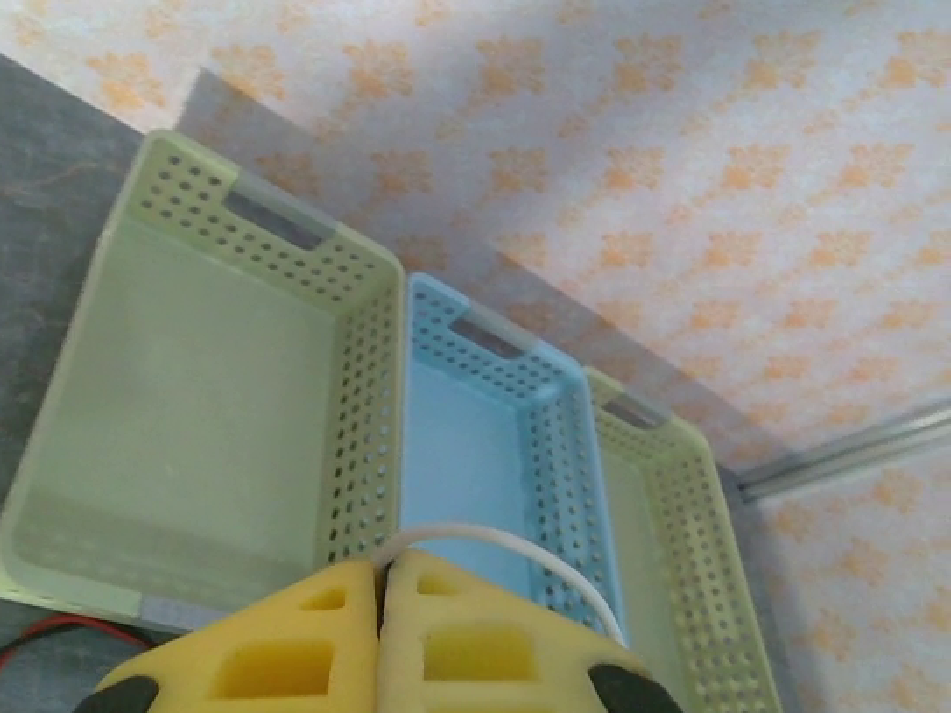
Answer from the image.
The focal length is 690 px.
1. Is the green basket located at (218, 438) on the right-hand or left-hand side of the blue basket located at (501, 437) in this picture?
left
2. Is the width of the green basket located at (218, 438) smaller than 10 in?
yes
